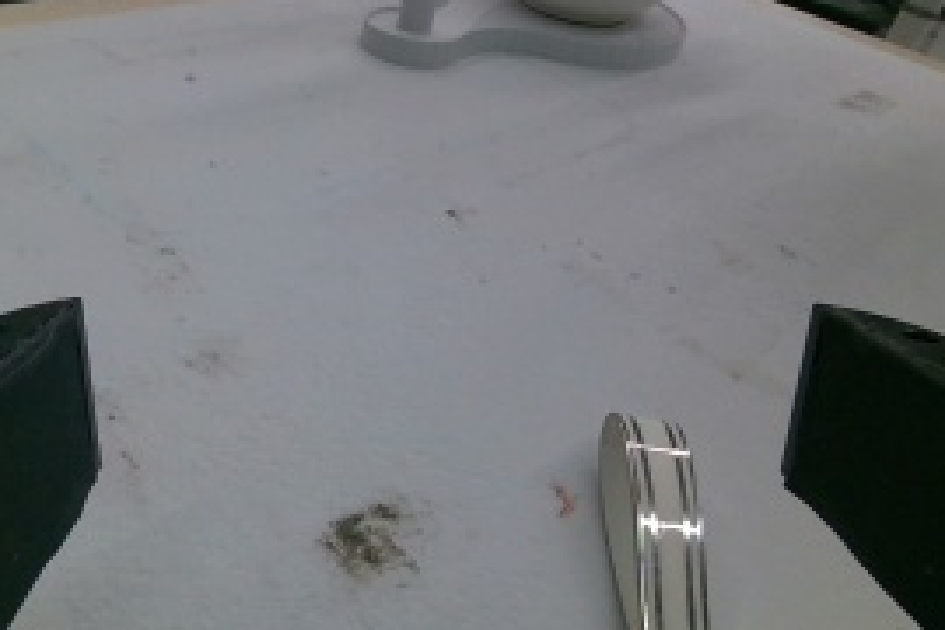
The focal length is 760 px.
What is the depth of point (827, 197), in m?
0.374
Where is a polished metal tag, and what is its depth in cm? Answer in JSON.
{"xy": [652, 575], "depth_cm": 17.3}
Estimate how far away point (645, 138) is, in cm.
39.7
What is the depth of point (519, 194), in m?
0.331
